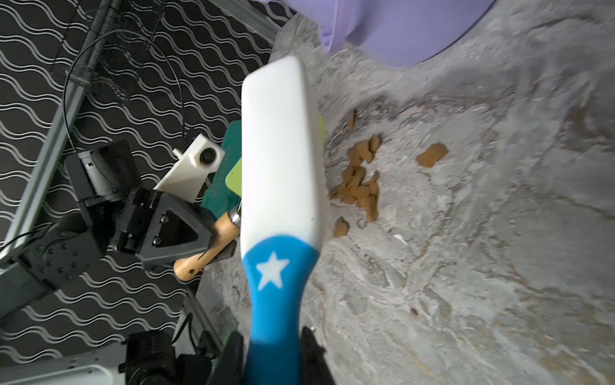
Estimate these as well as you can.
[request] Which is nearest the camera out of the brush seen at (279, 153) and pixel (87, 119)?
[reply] brush seen at (279, 153)
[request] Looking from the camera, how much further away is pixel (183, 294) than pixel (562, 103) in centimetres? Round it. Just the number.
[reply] 49
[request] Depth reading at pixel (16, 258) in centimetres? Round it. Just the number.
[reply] 27
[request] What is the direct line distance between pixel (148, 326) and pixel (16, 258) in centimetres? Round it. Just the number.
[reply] 47
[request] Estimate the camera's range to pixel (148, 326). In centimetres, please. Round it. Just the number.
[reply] 66
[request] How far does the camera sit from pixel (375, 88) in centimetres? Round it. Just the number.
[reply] 37
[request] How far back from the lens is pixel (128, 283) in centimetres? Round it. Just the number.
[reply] 62
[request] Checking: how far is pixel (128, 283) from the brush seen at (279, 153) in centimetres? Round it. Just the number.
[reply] 70
